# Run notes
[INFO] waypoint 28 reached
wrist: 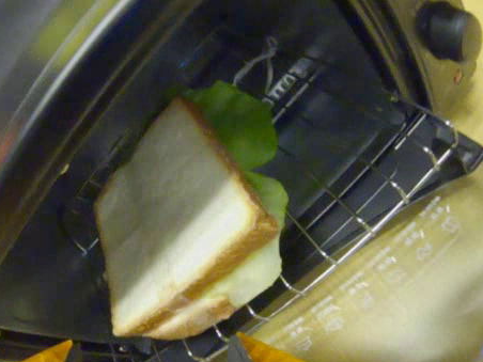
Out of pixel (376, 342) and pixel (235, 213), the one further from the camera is pixel (376, 342).
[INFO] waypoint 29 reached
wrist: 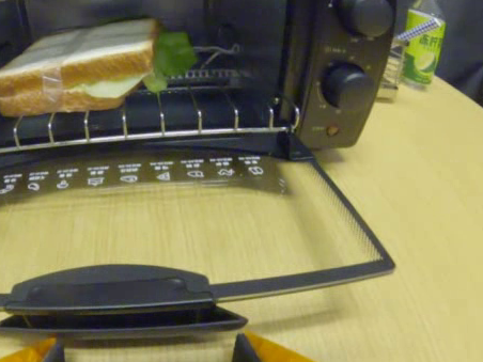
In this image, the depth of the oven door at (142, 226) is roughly 19 cm.
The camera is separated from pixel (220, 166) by 24 cm.
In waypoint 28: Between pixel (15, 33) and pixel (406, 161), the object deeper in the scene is pixel (15, 33).
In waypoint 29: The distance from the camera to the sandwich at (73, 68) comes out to 17 cm.
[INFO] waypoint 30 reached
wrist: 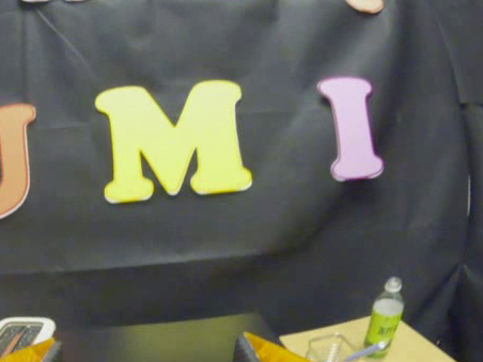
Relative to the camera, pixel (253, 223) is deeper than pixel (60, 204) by 12 cm.
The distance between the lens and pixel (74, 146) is 72 cm.
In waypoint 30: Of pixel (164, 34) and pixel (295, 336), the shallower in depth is pixel (295, 336).
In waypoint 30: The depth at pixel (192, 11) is 80 cm.
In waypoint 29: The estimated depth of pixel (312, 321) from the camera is 15 cm.
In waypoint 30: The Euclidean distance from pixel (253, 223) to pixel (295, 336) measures 32 cm.
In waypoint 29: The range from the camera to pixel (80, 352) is 12 cm.
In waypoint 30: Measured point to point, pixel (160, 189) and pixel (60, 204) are 24 cm apart.
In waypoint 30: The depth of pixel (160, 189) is 78 cm.
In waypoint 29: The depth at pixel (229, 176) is 23 cm.
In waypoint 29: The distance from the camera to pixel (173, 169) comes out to 23 cm.
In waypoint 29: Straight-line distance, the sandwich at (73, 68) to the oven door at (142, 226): 11 cm.
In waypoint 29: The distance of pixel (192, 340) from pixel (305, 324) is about 6 cm.
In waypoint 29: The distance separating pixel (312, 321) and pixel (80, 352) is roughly 11 cm.
